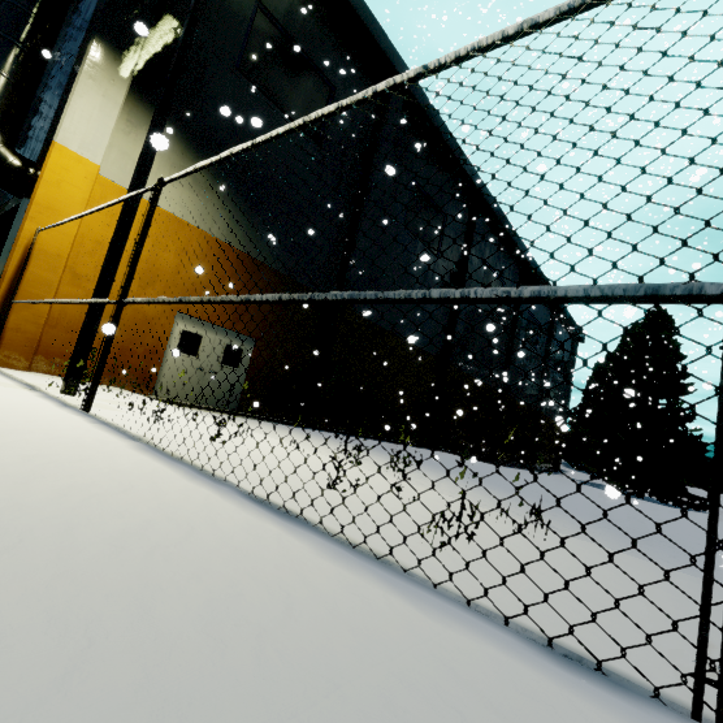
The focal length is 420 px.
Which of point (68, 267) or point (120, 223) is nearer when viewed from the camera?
point (120, 223)

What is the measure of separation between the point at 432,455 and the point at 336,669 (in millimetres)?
1041

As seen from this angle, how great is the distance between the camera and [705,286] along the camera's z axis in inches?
60.1

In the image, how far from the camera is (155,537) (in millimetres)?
1658

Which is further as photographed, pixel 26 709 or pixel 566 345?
pixel 566 345

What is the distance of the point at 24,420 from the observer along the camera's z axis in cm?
338

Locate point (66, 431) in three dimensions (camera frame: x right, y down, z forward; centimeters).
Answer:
(-247, 57, 342)

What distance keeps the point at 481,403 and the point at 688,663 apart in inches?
1140

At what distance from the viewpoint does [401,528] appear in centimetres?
282

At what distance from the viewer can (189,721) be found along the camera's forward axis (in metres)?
0.84

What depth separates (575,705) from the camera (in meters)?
1.24

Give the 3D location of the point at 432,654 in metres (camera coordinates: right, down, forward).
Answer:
(0.22, 0.90, 1.33)

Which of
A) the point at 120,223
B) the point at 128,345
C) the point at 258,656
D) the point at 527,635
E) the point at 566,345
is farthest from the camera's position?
the point at 566,345

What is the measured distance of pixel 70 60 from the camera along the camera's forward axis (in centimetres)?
1285

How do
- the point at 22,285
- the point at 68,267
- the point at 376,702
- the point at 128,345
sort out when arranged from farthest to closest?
the point at 128,345 > the point at 68,267 > the point at 22,285 > the point at 376,702

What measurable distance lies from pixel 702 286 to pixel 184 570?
2105mm

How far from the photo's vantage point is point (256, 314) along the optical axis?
13917 mm

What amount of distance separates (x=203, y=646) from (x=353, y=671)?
1.29 ft

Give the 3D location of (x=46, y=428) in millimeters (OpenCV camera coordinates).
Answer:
(-2528, 528, 3270)

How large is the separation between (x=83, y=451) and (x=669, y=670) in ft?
10.8

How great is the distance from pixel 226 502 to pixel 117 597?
126 centimetres

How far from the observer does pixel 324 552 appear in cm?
200
